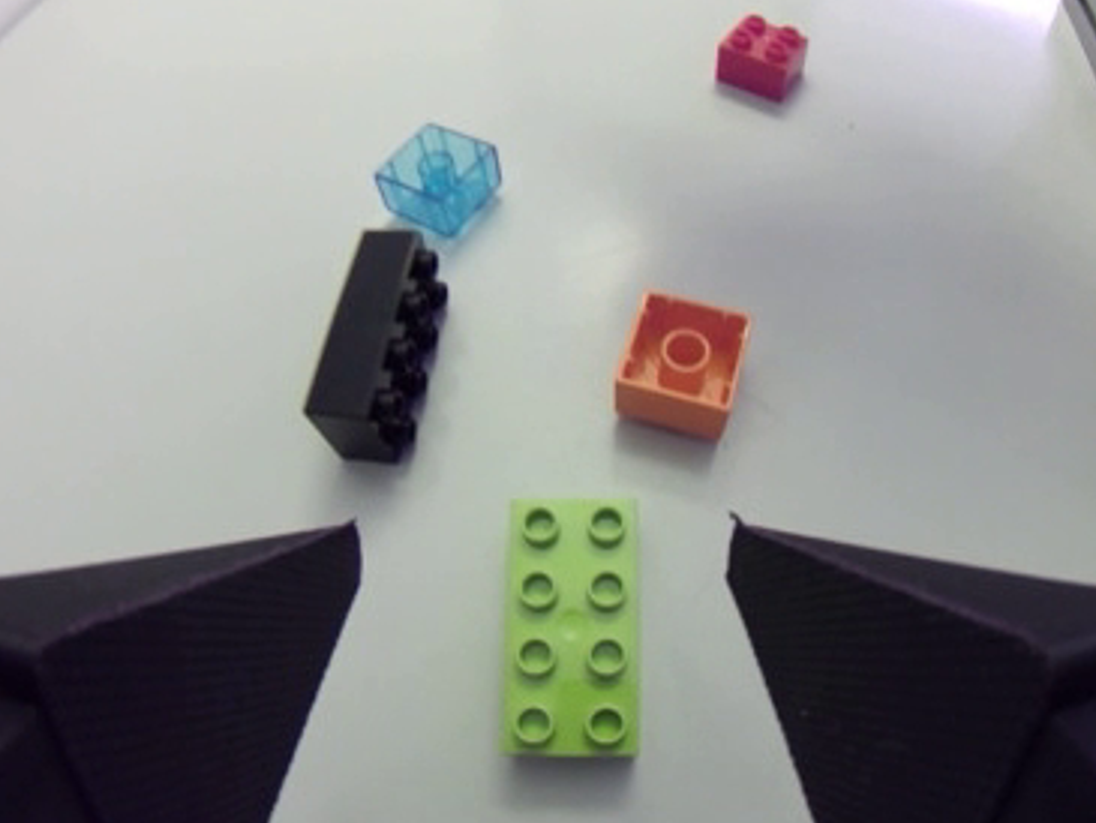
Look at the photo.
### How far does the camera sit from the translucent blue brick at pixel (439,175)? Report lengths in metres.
That's 0.232 m.

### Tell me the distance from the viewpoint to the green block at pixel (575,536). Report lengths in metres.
About 0.161 m from the camera.

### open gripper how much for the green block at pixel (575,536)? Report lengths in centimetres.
3.0 cm or so.

